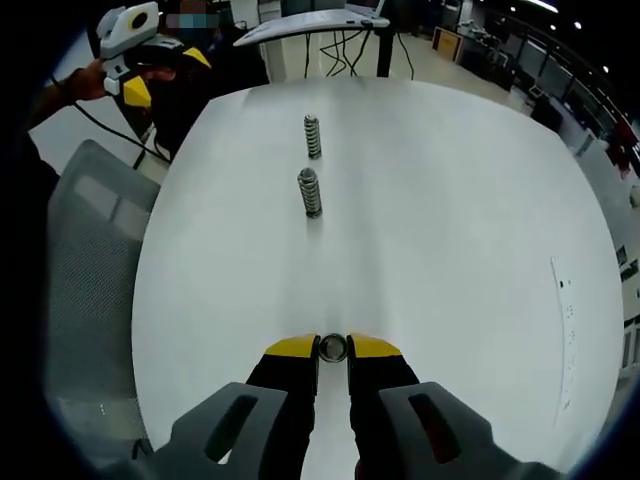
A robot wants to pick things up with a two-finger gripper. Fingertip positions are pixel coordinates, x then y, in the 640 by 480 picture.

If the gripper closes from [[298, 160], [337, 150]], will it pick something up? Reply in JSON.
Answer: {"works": false, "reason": "misses"}

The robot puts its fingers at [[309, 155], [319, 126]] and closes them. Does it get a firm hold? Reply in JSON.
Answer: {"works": true}

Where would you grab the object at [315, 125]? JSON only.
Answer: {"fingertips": [[294, 138], [333, 141]]}

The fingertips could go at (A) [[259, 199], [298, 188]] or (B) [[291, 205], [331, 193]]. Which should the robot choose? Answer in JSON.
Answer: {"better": "B", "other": "finger_hits_object"}

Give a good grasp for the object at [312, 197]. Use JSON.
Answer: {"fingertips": [[279, 196], [342, 198]]}

